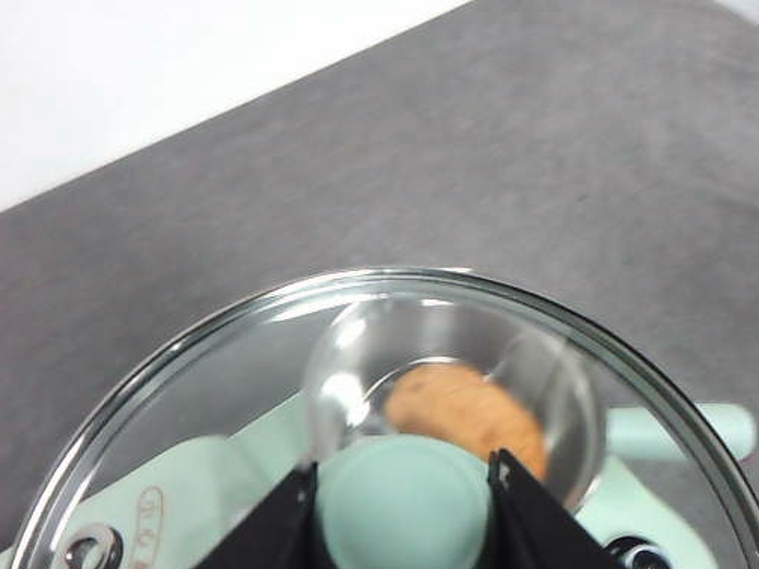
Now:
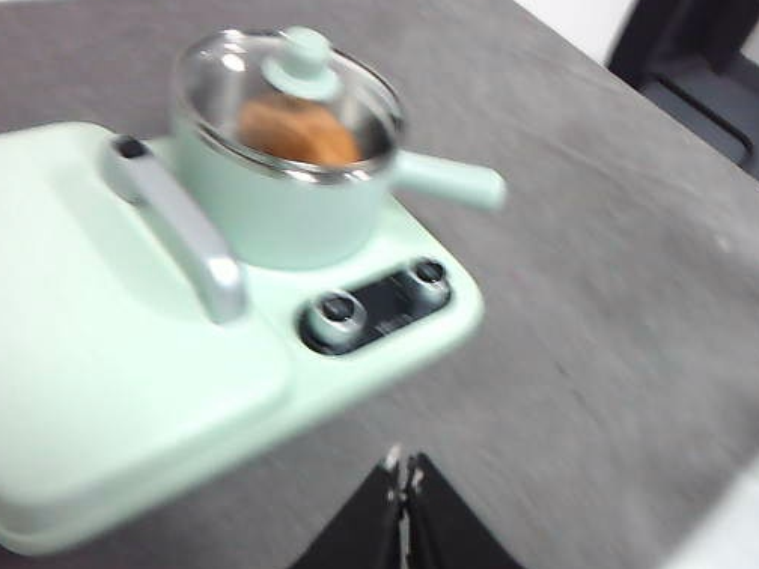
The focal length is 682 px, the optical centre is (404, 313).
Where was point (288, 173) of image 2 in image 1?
hidden
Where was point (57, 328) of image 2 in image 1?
out of view
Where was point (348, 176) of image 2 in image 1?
hidden
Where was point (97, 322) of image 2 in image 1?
out of view
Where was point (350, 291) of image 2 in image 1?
out of view
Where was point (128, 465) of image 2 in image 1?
out of view
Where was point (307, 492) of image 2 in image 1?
out of view
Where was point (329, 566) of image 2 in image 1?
on the gripper
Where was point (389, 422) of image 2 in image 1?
out of view
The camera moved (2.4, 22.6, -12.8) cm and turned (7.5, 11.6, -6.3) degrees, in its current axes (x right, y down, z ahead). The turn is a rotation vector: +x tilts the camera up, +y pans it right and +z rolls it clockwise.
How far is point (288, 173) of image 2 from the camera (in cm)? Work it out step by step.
Match in image 1: hidden, so can't triangulate
Depth by eye ≈ 41.4 cm
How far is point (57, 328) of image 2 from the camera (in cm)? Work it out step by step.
Match in image 1: out of view, so can't triangulate
Depth by eye ≈ 36.2 cm
